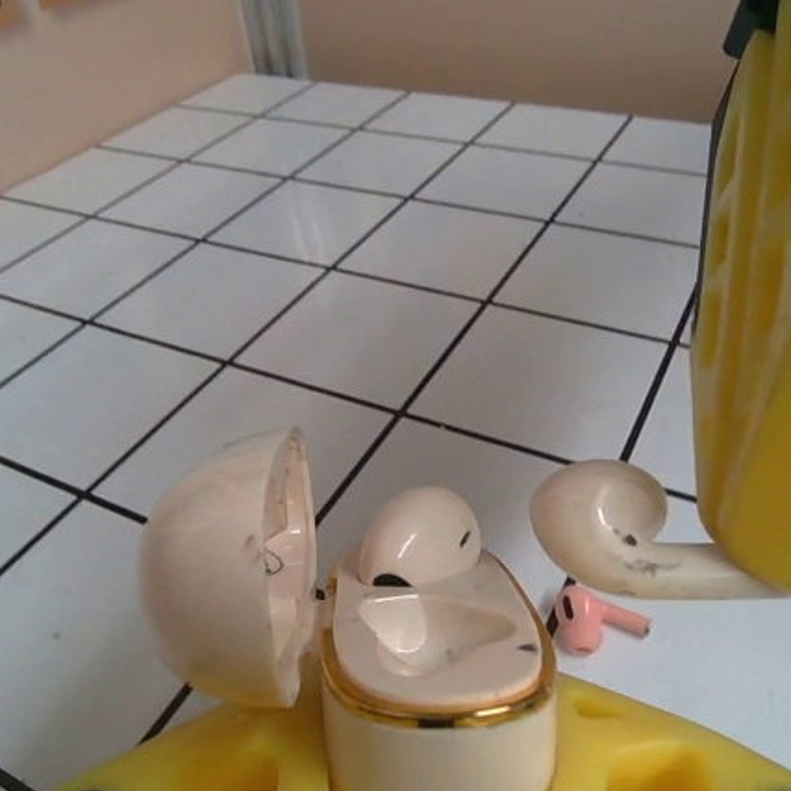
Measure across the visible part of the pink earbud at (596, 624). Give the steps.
True size ≈ 1.9 cm
Endpoints: (582, 654), (607, 604)
Size in pixels = √((607 − 582)² + (654 − 604)²) = 56 px
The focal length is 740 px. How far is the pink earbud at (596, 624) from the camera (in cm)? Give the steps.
Distance from the camera = focal length × true size / size in pixels = 740 × 1.9 / 56 = 25.1 cm
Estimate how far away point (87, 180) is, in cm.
55.5
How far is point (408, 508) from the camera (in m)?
0.091
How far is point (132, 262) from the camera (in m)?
0.458
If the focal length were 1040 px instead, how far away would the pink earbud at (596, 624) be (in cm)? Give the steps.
Distance from the camera = focal length × true size / size in pixels = 1040 × 1.9 / 56 = 35.3 cm
